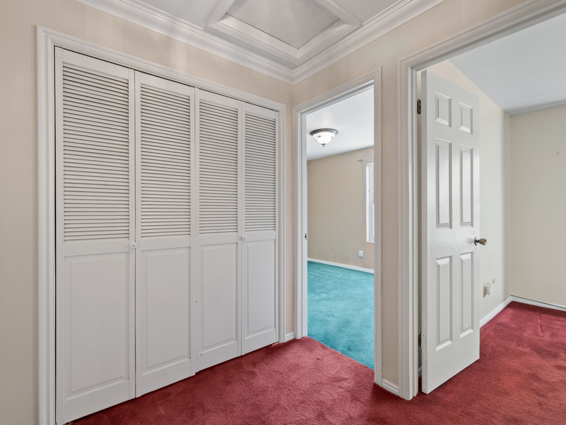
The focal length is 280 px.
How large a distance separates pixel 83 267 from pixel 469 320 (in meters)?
2.73

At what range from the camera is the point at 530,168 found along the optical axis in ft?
11.6

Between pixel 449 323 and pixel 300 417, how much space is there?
1.23 meters

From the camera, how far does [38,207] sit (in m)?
1.47

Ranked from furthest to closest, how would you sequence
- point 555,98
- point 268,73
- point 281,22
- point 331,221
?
point 331,221 > point 555,98 > point 268,73 > point 281,22

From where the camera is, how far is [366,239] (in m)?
5.71

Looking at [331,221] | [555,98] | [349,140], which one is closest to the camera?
[555,98]

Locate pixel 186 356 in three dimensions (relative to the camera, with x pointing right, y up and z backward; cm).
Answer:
(-69, -104, -199)

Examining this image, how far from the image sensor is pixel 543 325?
2926 mm

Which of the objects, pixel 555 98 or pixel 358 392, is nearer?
pixel 358 392

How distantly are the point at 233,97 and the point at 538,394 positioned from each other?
2.97 m

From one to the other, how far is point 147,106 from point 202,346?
5.73ft

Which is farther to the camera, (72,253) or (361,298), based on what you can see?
(361,298)

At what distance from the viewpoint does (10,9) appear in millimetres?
1415

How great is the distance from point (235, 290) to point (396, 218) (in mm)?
1350

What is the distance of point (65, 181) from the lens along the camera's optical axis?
156 cm

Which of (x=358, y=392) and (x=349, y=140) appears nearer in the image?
(x=358, y=392)

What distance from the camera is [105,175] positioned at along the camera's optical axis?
1686 millimetres

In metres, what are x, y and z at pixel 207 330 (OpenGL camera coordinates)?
(-0.58, -0.90, -2.10)

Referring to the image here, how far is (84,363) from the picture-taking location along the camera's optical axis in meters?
1.61

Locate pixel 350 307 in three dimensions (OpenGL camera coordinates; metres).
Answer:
(0.86, -1.21, -3.56)

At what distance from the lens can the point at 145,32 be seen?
6.00ft

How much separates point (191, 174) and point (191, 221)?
1.13 feet
